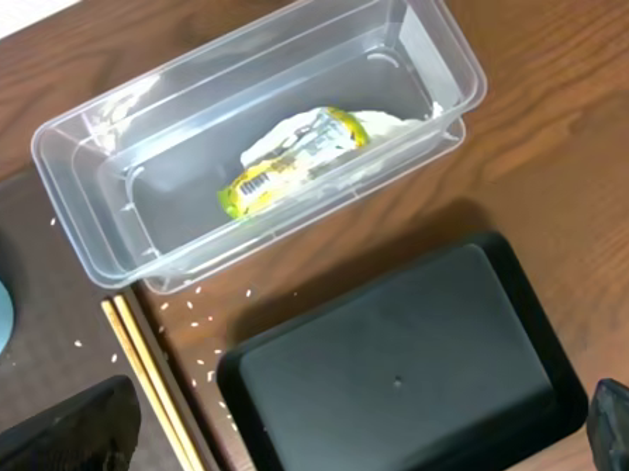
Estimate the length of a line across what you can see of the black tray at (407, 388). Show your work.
Real size ~ 27.7 cm
Edges: (255, 463), (549, 324)
Size in pixels = sqrt((549 - 255)**2 + (463 - 324)**2) = 325 px
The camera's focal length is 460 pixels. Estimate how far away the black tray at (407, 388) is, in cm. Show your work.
Distance = focal length * real size / size in pixels = 460 * 27.7 / 325 = 39.2 cm
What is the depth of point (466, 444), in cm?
40.3
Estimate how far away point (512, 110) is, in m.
0.440
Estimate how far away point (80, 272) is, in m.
0.410
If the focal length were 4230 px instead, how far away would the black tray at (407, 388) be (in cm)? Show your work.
Distance = focal length * real size / size in pixels = 4230 * 27.7 / 325 = 360.5 cm
